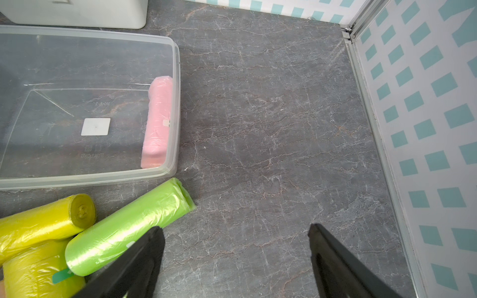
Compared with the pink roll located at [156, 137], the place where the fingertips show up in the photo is lower.
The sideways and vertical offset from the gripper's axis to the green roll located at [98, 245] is 16.6 cm left and 10.4 cm down.
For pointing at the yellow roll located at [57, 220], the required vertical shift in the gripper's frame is down.
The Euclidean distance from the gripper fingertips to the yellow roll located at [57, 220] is 24.0 cm.
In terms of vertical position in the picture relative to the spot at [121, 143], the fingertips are further down.
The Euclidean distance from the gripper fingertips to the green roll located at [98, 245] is 20.6 cm.
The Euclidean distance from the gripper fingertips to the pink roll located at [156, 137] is 20.0 cm.
